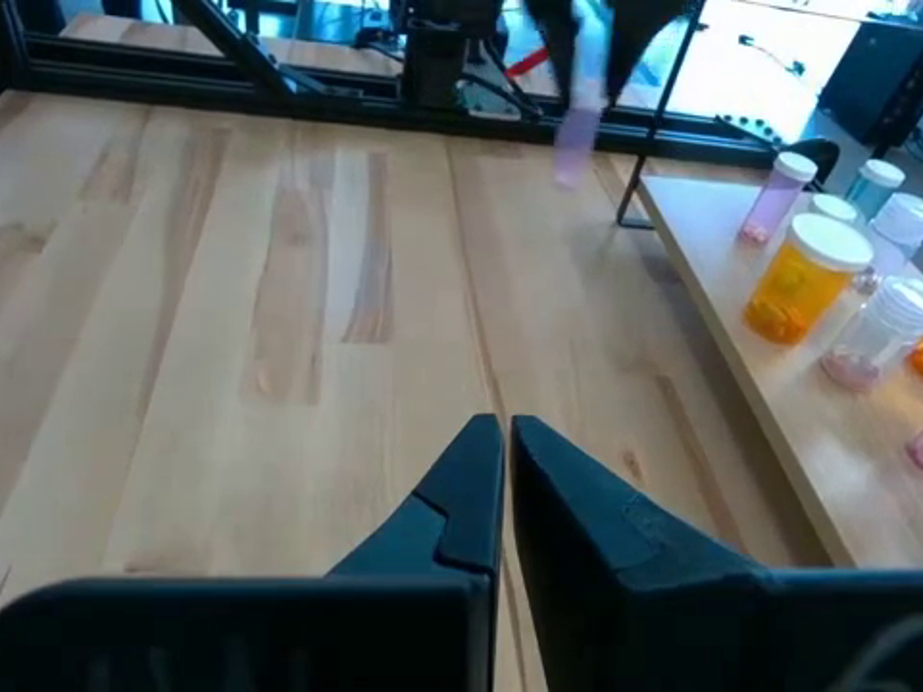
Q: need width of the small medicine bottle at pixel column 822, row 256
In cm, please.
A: Around 4.1 centimetres
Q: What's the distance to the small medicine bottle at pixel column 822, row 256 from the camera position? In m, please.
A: Around 0.334 metres
